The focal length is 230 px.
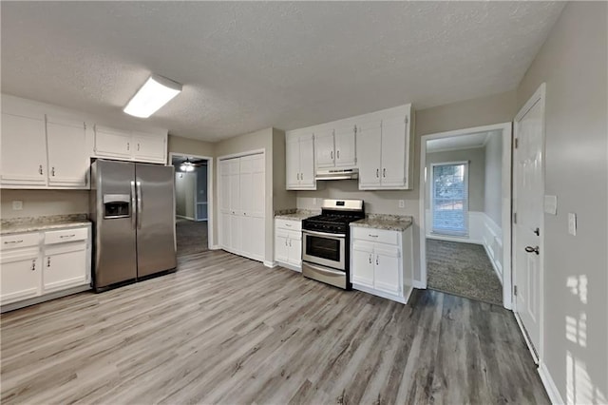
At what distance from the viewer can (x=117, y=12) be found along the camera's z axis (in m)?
1.44

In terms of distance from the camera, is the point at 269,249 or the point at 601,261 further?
the point at 269,249

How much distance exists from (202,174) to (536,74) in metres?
10.8

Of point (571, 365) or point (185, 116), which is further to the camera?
point (185, 116)

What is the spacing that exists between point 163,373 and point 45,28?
263 centimetres

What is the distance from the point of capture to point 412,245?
125 inches

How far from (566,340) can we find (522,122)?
2.02m

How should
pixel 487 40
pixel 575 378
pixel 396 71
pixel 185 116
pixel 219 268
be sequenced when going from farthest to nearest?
1. pixel 219 268
2. pixel 185 116
3. pixel 396 71
4. pixel 487 40
5. pixel 575 378

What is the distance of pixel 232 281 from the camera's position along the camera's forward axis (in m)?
3.41

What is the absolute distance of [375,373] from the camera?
68.0 inches

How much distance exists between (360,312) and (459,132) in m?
2.57

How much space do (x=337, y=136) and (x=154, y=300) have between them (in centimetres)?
340

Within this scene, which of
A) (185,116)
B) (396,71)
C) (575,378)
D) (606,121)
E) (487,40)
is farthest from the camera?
(185,116)

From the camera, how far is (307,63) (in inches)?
79.0

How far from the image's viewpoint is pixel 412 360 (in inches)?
72.6

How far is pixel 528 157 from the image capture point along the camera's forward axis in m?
2.12

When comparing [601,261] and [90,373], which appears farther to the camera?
[90,373]

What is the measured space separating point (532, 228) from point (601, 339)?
1.22 m

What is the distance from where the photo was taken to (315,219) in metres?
3.56

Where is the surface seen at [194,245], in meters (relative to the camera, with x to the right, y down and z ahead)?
(-2.75, 1.08, 5.66)

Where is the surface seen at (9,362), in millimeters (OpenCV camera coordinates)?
(-2369, 1290, 1819)

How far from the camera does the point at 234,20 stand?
1507mm

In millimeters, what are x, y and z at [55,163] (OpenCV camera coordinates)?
(-3345, -518, 3041)
